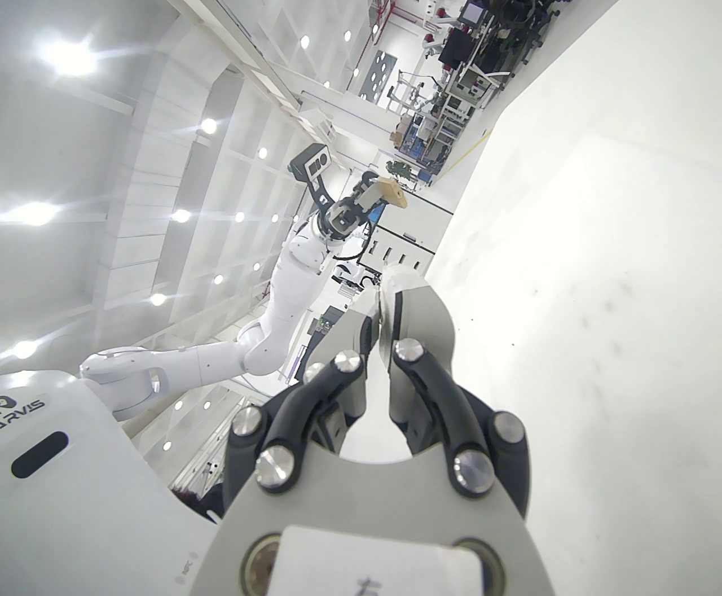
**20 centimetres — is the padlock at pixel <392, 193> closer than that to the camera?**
no

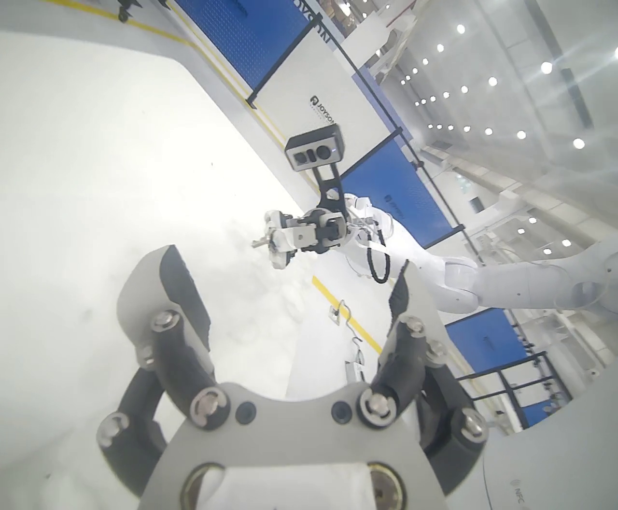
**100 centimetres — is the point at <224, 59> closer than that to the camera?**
no

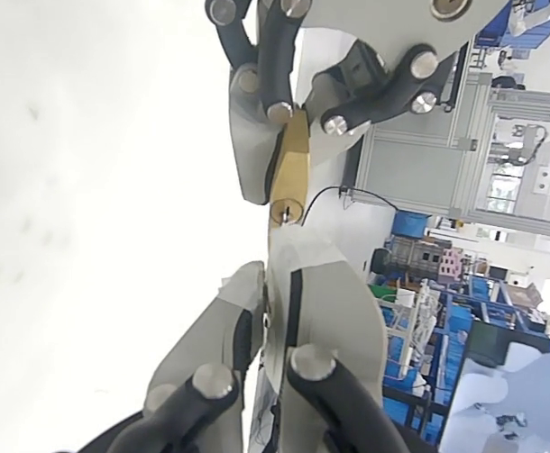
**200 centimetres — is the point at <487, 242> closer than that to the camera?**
no

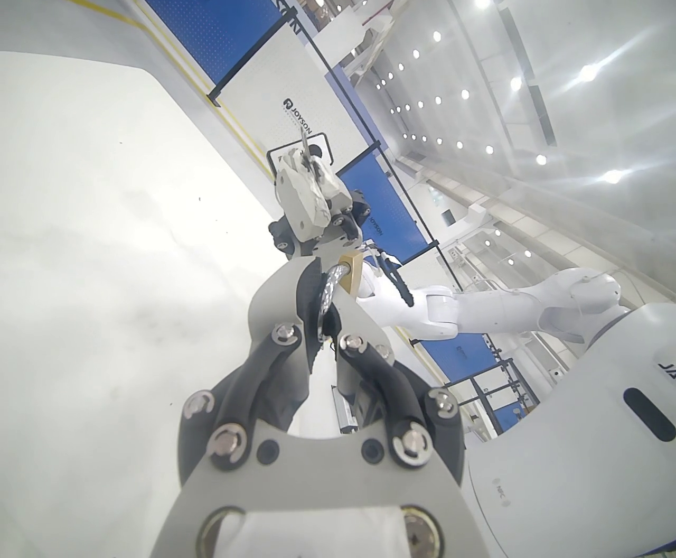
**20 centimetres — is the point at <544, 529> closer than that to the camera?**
no

